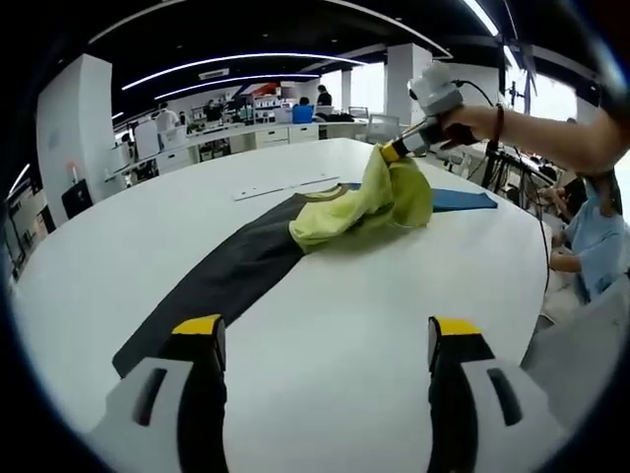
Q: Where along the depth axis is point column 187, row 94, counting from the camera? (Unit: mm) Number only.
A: 4063
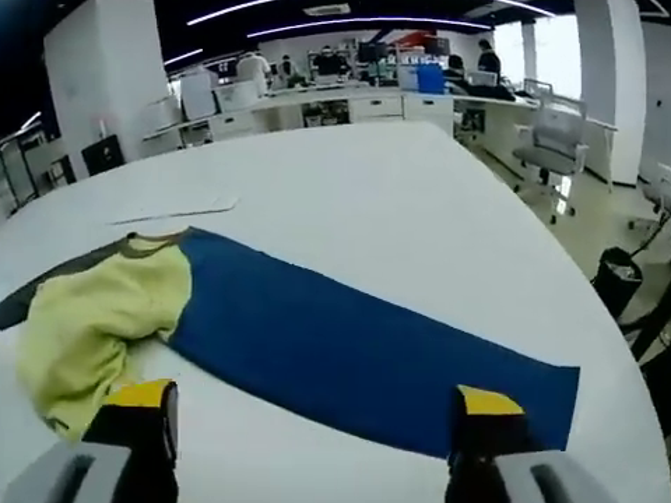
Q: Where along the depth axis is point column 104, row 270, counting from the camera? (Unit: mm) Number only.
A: 273
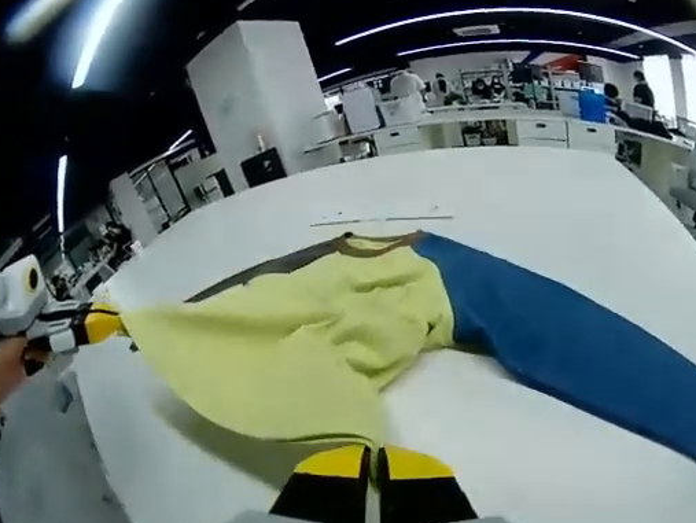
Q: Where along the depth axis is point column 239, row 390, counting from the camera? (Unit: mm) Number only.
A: 196
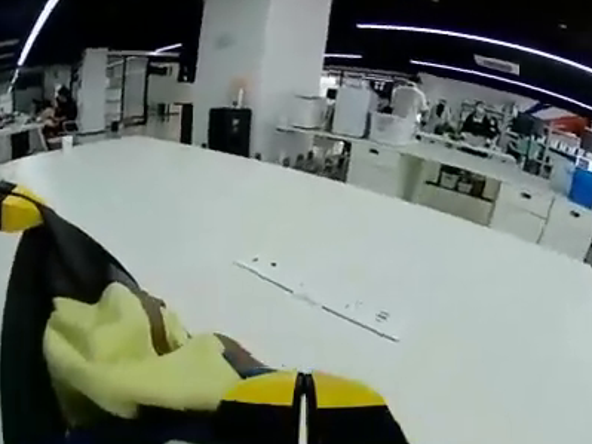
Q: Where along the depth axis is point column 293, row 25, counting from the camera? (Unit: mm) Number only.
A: 2757
